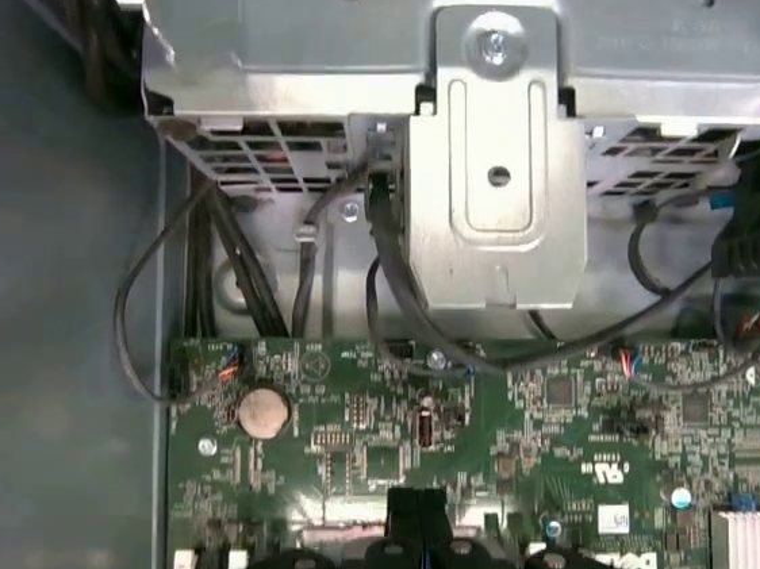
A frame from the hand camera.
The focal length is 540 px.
Q1. Could you tell me whether the round silver coin battery would fit into a gap 0.89 cm wide?
A) Yes
B) No
A1. B

Q2. nearer the camera? the round silver coin battery or the folded silver sheet-metal drive cage
A) the round silver coin battery
B) the folded silver sheet-metal drive cage
A2. B

Q3. dist the folded silver sheet-metal drive cage at (498, 177) to the round silver coin battery at (264, 410)?
A) 28 cm
B) 13 cm
C) 6 cm
D) 3 cm
A3. B

